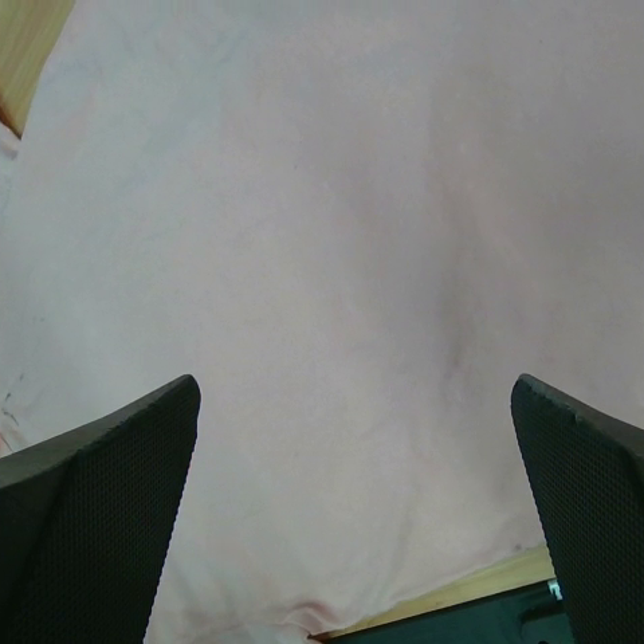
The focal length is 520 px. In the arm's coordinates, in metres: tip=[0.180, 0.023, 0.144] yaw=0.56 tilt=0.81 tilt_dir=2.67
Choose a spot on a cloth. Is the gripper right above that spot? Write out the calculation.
Cloth: at (356, 213)
Going straight down, the gripper lands at: (484, 315)
Gap right in the image: about -0.073 m
Gap up in the image: about 0.052 m
Image right, in the arm's axes = (cos(yaw), sin(yaw)) = (cos(0.56), sin(0.56)) = (0.847, 0.531)
Image up, in the arm's axes = (-sin(yaw), cos(yaw)) = (-0.531, 0.847)
Move = gap right * image right + gap up * image up = -0.073 * (0.847, 0.531) + 0.052 * (-0.531, 0.847) = (-0.089, 0.005) m
Target = tip + move = (0.180, 0.023) + (-0.089, 0.005) = (0.091, 0.028) m
Distance to move = sqrt((-0.089)^2 + 0.005^2) = 0.089 m
Lined up (within 0.02 m)? 0.089 >= 0.02, so no
